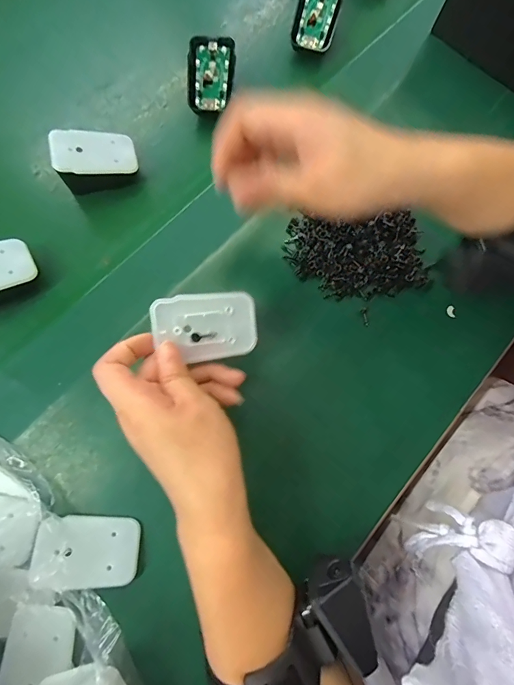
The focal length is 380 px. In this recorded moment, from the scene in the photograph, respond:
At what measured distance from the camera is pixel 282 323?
1.230ft

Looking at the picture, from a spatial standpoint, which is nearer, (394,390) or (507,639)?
(507,639)

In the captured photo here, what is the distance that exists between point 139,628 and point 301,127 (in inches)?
13.12

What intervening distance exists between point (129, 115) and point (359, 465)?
408 mm

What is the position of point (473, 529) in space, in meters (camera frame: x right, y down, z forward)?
(0.133, 0.115, 0.237)

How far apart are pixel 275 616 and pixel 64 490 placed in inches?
6.89

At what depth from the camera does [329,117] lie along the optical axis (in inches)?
8.66

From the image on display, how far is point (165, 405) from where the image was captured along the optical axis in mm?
220

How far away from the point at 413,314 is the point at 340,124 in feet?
0.638

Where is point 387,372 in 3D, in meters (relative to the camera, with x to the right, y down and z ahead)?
(0.124, 0.029, 0.366)

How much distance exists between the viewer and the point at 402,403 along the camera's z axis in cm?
35.9

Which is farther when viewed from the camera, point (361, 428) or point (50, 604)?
point (361, 428)

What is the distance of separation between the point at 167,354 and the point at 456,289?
0.837ft

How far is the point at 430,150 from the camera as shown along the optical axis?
222mm

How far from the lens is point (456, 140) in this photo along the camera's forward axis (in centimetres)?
22.9

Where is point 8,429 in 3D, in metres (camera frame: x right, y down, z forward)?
(-0.187, 0.066, 0.290)

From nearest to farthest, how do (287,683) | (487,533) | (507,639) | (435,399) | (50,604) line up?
(507,639) < (287,683) < (487,533) < (50,604) < (435,399)

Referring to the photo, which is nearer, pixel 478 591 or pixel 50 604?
pixel 478 591

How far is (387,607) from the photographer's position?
0.333 m

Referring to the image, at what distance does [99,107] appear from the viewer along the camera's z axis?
384 millimetres

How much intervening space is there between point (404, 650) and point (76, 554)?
27.7cm

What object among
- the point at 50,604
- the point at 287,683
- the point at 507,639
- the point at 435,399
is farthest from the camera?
the point at 435,399

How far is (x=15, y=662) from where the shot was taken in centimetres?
25.0
